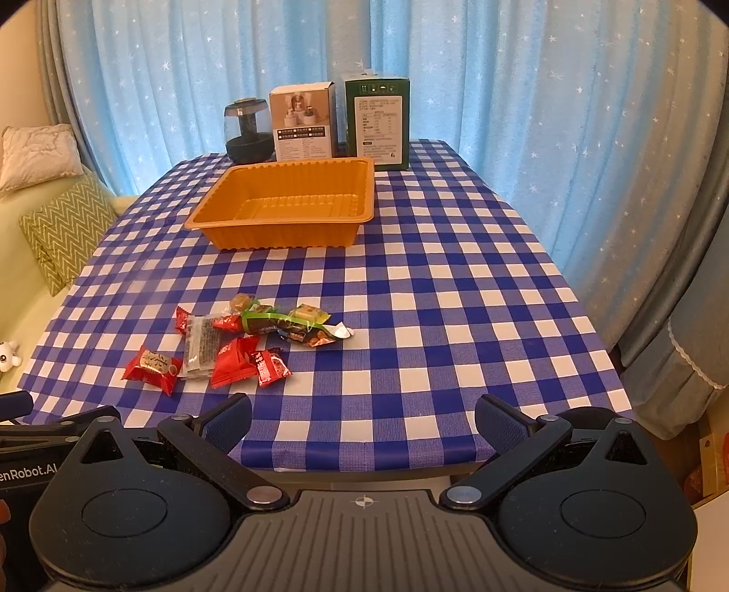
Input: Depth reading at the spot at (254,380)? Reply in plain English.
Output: It's about 0.329 metres away.
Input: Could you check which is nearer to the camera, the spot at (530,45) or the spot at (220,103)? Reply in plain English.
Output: The spot at (530,45).
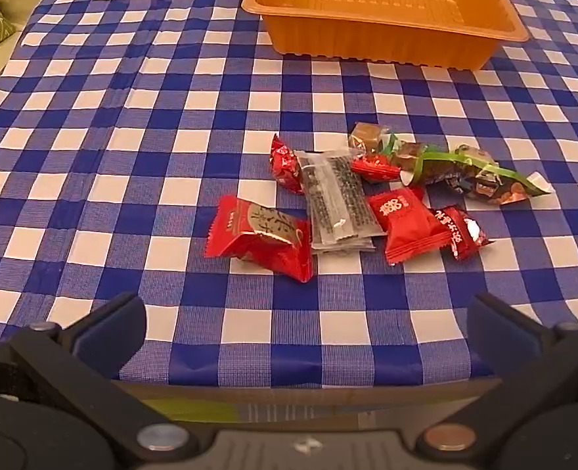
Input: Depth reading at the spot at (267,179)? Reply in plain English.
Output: It's about 0.366 metres away.
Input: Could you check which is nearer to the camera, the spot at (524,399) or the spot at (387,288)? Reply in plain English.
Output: The spot at (524,399).
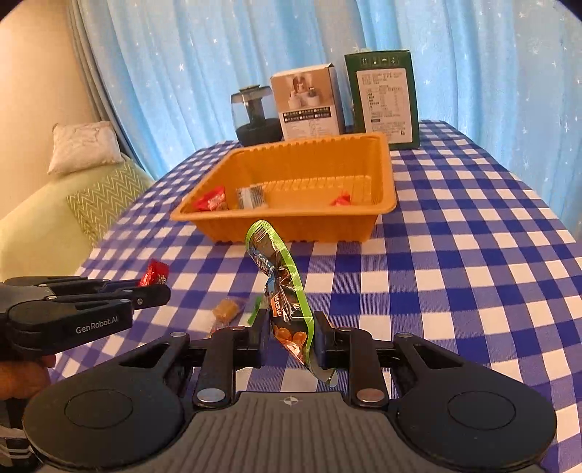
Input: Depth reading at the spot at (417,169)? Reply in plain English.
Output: It's about 0.407 metres away.
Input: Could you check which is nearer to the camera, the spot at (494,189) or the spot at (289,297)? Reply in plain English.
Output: The spot at (289,297).
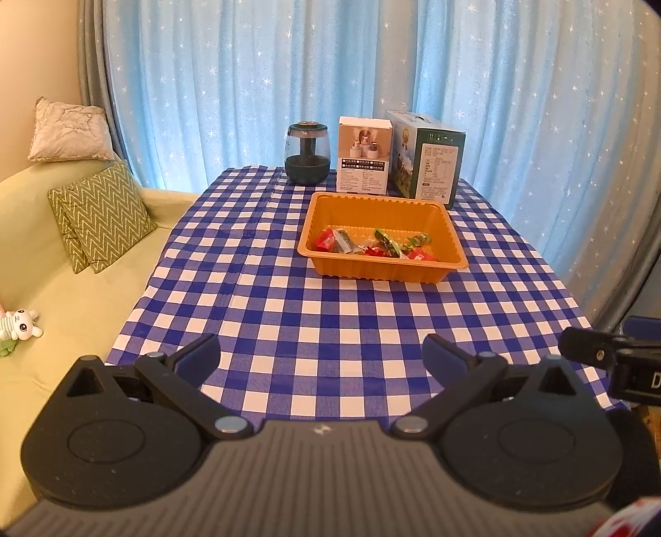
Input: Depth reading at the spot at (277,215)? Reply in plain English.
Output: It's about 0.685 metres away.
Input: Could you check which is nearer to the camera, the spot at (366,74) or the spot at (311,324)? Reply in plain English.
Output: The spot at (311,324).
